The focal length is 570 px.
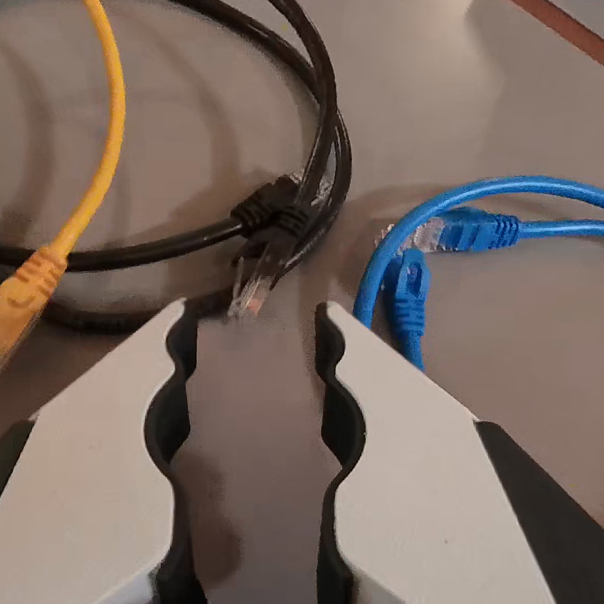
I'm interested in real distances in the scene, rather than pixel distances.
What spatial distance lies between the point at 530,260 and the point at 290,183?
0.097 m

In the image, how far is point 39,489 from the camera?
0.253ft

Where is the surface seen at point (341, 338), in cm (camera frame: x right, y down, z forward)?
(0.8, 0.8, 11.8)

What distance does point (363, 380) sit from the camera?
10.4 cm

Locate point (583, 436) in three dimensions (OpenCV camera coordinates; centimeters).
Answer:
(9.0, 4.5, 19.0)

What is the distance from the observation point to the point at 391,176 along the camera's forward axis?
23.0 centimetres

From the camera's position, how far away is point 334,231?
0.682 ft

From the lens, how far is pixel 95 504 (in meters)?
0.075

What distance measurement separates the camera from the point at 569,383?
7.87 inches

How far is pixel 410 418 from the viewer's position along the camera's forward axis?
9.6 centimetres

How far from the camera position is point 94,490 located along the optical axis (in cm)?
7.7

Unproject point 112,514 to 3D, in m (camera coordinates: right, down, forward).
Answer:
(-0.026, 0.029, 0.074)

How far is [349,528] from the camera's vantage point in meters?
0.074
